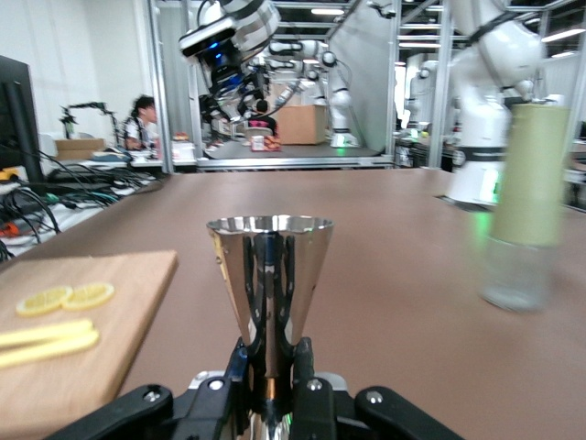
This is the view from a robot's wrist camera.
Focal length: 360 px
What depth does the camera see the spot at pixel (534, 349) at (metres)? 0.351 metres
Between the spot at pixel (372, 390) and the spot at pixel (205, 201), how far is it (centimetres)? 96.9 centimetres
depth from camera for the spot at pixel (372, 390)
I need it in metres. 0.112 metres
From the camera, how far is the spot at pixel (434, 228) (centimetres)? 73.7 centimetres
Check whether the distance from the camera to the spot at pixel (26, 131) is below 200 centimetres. yes
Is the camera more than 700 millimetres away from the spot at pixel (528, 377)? no
